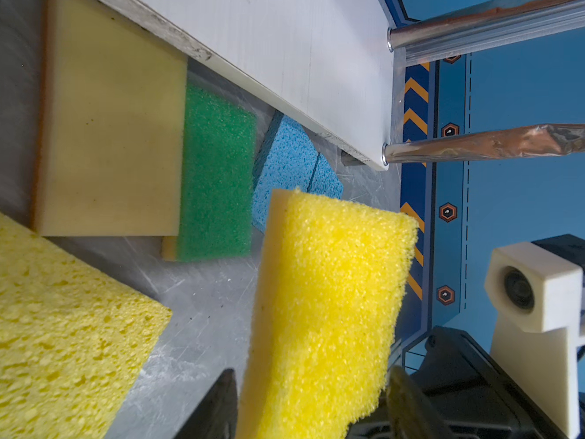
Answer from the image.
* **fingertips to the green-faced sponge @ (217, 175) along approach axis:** 15.2 centimetres
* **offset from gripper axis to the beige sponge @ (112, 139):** left by 10.7 centimetres, up by 5.0 centimetres
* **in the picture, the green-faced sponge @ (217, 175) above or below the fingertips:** above
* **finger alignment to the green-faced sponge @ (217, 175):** left by 7.0 centimetres, up by 1.2 centimetres
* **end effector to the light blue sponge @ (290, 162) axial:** 24.5 centimetres
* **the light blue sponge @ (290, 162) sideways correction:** left by 2.1 centimetres
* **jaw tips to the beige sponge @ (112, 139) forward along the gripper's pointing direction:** 10.1 centimetres
